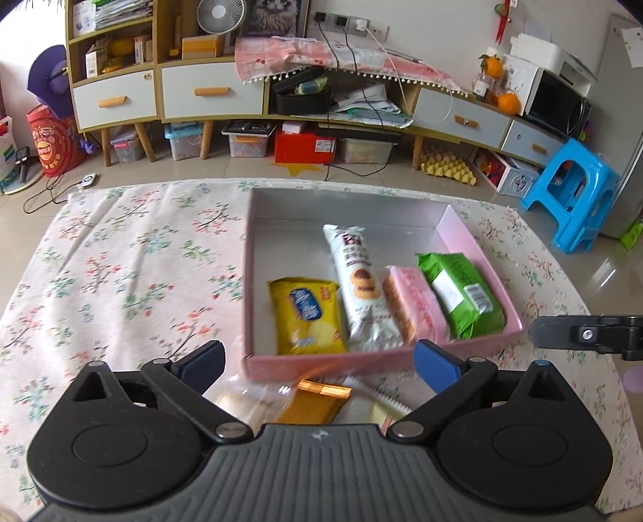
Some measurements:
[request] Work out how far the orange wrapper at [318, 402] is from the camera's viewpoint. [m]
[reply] I'd say 0.162 m.
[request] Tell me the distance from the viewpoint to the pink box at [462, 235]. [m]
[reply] Close to 0.275 m.
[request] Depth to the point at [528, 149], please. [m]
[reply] It's 0.882 m away.
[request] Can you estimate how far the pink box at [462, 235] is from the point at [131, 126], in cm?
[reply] About 102.4 cm, straight-line.
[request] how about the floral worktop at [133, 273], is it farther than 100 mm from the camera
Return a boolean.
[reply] True
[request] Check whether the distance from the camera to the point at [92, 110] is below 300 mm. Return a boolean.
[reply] False
